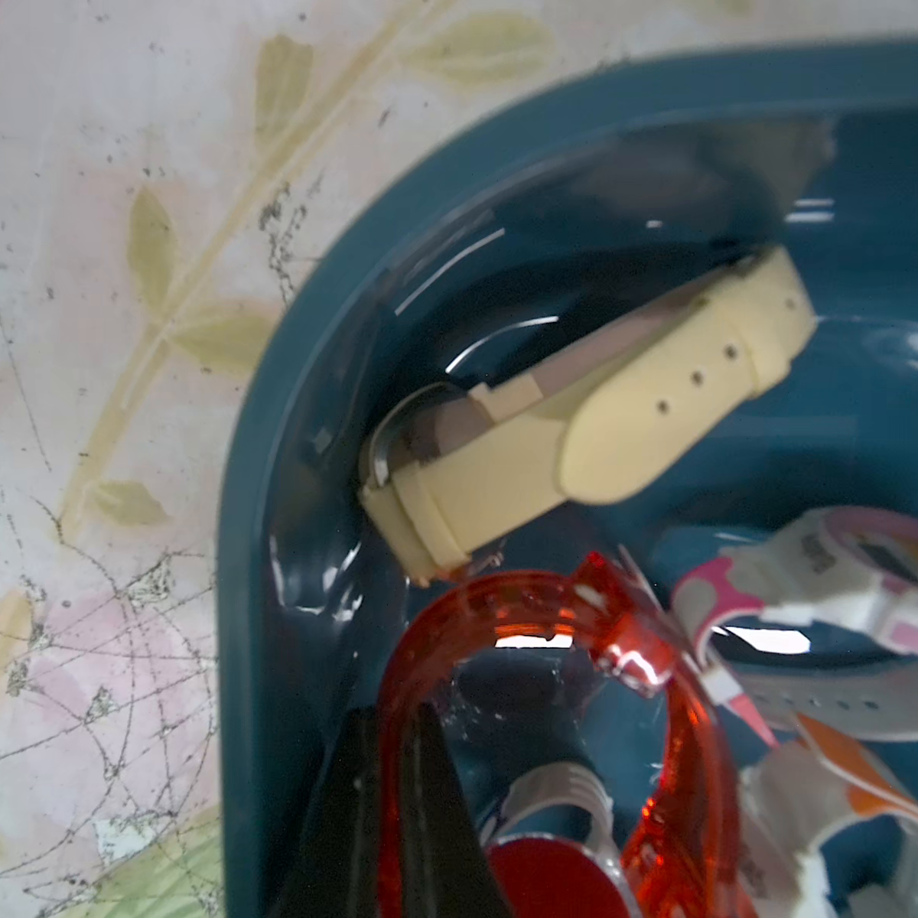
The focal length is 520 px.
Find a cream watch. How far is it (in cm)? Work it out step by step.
Position in the image: (578, 415)
Opposite edges: (375, 525), (814, 315)
Size in the image = √((814 - 375)² + (525 - 315)²) = 487 px
Real size ≈ 7.4 cm
Distance = focal length × real size / size in the image = 520 × 7.4 / 487 = 7.9 cm
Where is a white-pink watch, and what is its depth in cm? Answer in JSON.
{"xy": [903, 587], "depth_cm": 8.6}
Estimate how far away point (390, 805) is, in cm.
7.5
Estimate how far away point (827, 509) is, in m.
0.103
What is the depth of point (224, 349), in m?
0.123
